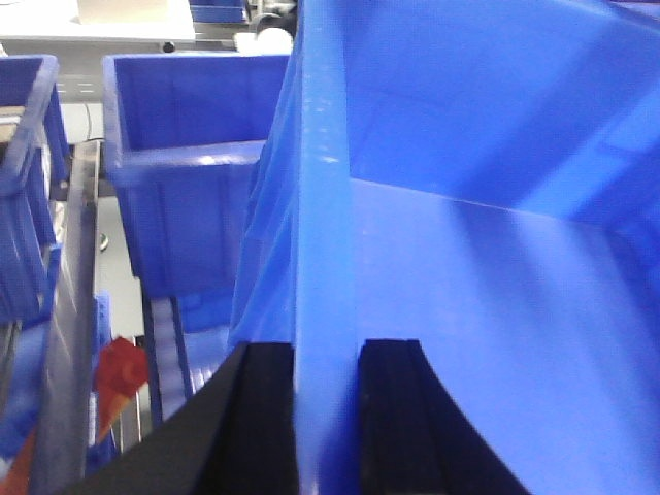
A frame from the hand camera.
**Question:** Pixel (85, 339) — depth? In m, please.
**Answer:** From where the picture was taken, pixel (85, 339) is about 0.516 m away.

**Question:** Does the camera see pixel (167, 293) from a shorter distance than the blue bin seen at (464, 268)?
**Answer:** Nope

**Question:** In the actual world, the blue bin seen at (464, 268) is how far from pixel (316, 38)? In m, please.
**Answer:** The blue bin seen at (464, 268) and pixel (316, 38) sit about 0.205 m from each other.

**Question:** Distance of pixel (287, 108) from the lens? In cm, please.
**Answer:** Pixel (287, 108) is at a depth of 27.3 cm.

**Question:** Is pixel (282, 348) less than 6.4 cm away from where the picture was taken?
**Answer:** Nope

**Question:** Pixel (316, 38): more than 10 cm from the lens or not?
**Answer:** Yep

